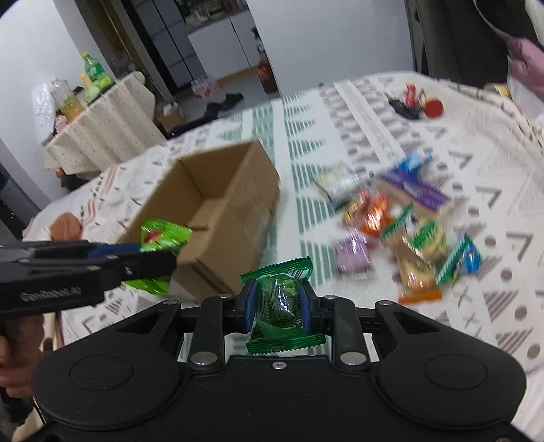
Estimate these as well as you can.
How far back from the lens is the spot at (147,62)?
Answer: 2.52 m
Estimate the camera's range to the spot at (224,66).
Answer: 2.36 m
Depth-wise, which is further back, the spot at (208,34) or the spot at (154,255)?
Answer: the spot at (208,34)
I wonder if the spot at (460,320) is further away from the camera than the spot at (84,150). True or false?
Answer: false
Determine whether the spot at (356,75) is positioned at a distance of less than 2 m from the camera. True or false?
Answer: true
